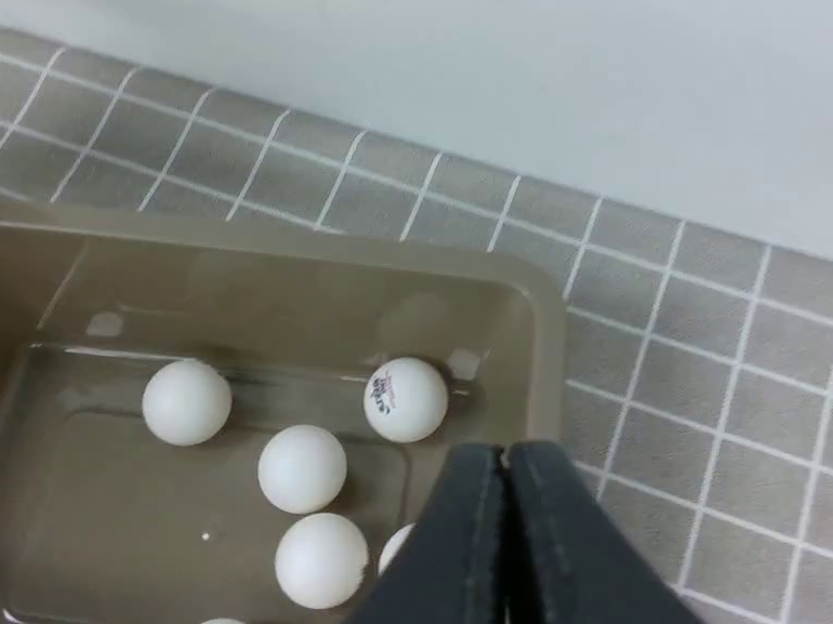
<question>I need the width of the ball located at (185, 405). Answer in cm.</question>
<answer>4.1 cm</answer>
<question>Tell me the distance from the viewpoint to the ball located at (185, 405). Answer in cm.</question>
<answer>47.3 cm</answer>
